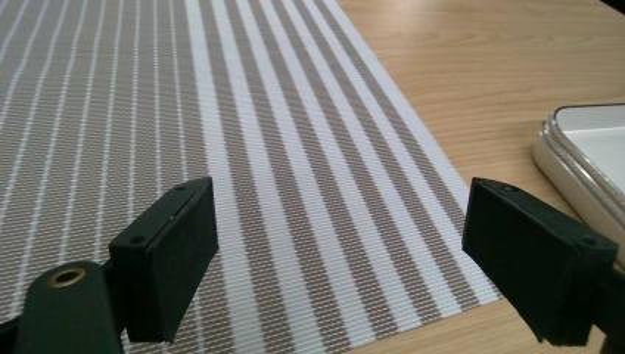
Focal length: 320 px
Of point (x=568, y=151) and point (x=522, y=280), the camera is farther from point (x=568, y=151).
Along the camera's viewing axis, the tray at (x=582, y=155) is 19 centimetres out.
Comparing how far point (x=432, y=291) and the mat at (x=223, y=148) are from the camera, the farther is the mat at (x=223, y=148).
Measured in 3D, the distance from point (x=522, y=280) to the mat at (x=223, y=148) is 15 centimetres.
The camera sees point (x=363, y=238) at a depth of 16 centimetres.
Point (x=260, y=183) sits 17 centimetres from the camera.
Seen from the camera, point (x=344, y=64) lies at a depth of 26 centimetres.
